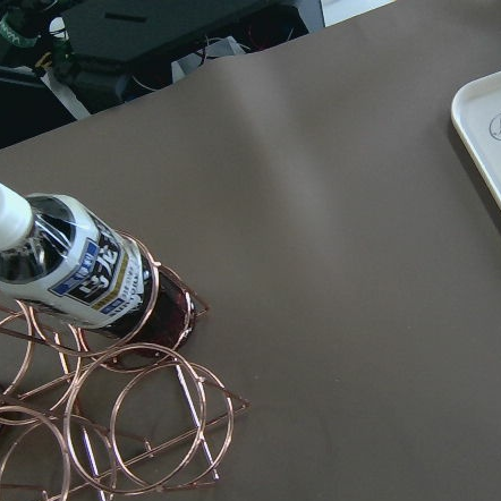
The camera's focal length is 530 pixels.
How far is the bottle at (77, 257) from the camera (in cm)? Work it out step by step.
Real size ≈ 6.0 cm
Endpoints: (50, 313), (98, 217)
Size in pixels = √((98 - 50)² + (313 - 217)²) = 107 px
Distance = focal length · real size / size in pixels = 530 · 6.0 / 107 = 29.7 cm
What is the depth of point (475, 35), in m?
0.520
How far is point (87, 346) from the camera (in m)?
0.443
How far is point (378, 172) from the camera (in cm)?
47.8
